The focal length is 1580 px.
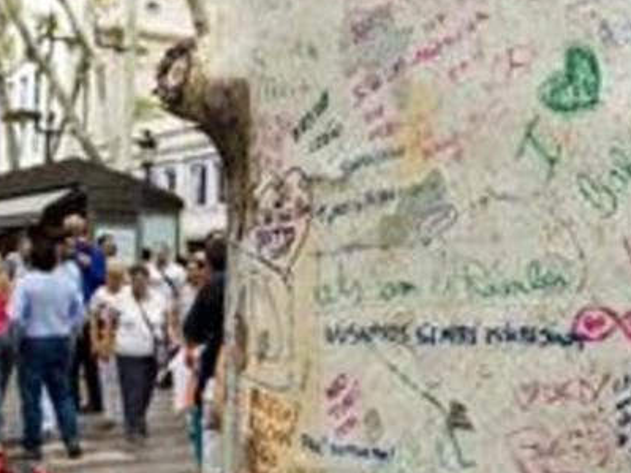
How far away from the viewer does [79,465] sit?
13.6 m

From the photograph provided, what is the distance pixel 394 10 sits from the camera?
5.68 feet

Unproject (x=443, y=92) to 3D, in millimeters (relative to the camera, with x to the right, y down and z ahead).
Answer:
(138, -154, 1692)

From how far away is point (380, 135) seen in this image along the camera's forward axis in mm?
1754

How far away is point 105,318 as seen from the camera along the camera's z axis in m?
15.2

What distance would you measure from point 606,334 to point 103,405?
16843 mm

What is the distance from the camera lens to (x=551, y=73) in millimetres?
1629

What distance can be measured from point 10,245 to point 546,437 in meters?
21.8

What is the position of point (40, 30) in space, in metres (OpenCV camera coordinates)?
(-6.87, -5.17, 40.82)

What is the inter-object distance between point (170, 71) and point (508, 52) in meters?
0.64

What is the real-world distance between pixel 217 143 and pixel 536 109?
0.57m

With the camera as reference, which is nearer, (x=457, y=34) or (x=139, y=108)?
(x=457, y=34)

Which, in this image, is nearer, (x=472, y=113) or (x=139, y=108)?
(x=472, y=113)

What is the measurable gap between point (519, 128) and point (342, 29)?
26 centimetres

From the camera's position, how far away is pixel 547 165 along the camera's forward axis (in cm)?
163

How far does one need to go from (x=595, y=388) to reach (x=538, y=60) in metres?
0.35

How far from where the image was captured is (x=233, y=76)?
1.97 meters

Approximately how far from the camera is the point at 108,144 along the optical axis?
45.3 m

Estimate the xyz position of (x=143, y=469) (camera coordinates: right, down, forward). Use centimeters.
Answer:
(-143, 195, 1342)

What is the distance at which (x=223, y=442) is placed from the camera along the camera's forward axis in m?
2.11
